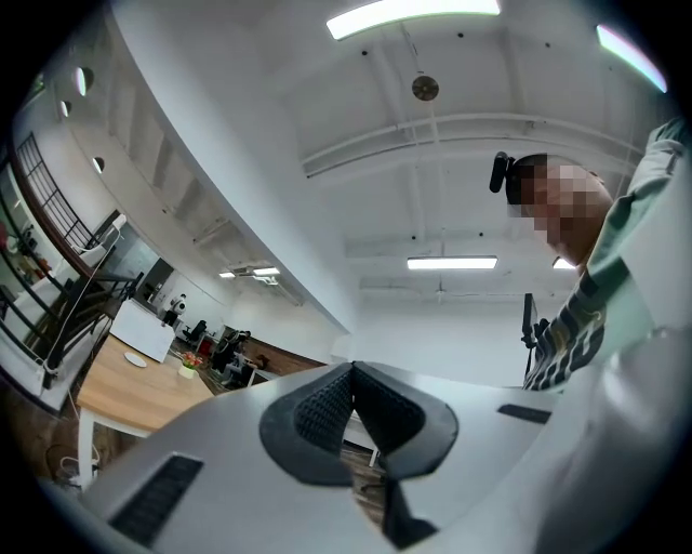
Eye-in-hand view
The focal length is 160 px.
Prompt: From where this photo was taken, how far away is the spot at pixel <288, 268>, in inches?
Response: The spot at pixel <288, 268> sits about 75in away.

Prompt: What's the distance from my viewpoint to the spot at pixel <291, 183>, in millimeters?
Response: It's roughly 1906mm from the lens.

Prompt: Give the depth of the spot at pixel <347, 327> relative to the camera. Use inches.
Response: About 126in.

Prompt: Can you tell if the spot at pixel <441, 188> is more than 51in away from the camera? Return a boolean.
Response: true

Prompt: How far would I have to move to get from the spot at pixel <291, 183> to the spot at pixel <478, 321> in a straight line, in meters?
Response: Approximately 3.98m.

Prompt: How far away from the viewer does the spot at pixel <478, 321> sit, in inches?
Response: I'd estimate 104in.

